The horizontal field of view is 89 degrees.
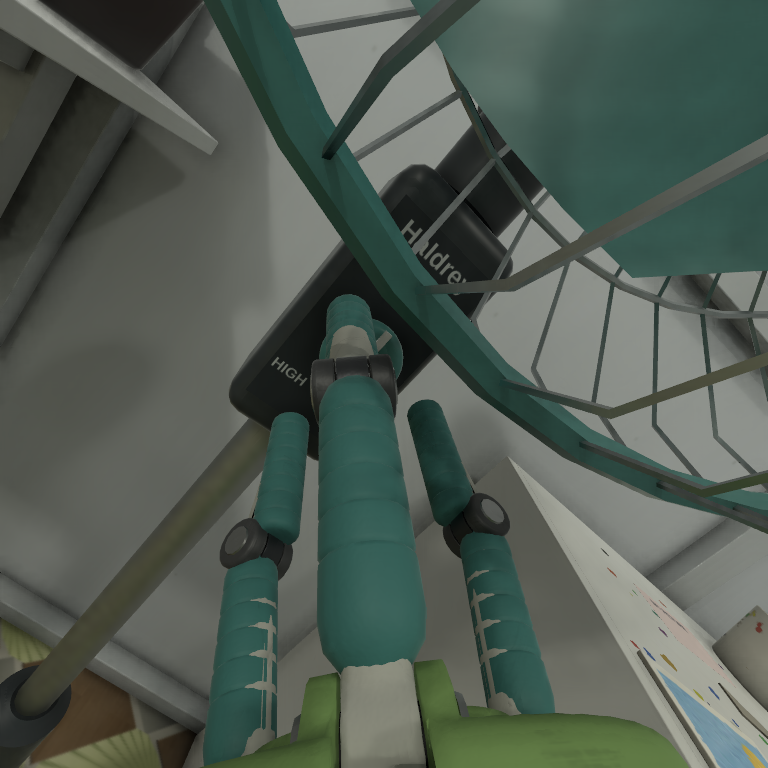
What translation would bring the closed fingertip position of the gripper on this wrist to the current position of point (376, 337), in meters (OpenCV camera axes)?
(0.006, -0.025, 0.009)

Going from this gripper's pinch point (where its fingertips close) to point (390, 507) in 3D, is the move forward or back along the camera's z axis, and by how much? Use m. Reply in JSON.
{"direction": "back", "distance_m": 0.079}

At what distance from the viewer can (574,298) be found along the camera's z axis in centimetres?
52.1

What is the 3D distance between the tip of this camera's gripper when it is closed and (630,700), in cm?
27.9

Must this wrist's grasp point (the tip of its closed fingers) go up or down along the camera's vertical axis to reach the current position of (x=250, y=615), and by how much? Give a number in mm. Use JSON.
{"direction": "down", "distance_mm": 46}

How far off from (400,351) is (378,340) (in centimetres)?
1.0

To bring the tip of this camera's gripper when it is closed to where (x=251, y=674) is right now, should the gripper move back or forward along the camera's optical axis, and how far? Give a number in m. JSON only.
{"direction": "back", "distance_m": 0.051}

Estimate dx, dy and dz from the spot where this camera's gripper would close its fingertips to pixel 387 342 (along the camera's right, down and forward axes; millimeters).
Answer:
(10, -23, 10)

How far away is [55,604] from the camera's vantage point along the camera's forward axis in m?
0.703

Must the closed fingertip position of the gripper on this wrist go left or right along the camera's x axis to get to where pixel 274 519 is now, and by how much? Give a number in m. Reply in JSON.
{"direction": "left", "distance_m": 0.022}

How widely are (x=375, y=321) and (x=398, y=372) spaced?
0.85 inches

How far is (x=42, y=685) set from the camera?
247 millimetres

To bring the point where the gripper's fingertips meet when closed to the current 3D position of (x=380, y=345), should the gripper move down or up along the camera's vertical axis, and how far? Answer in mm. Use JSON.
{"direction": "up", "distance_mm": 22}

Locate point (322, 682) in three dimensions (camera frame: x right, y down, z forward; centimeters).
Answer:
(-0.7, 3.3, 4.2)

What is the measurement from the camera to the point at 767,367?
0.540 metres

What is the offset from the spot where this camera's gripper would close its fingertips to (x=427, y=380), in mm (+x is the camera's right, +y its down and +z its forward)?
(72, -13, 428)

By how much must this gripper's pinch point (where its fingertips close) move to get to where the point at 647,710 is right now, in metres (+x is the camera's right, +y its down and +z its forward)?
(0.170, 0.191, 0.103)

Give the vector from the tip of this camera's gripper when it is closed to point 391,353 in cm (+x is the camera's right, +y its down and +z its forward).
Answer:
(1.2, -1.9, 1.2)

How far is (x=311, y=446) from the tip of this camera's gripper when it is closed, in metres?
0.056
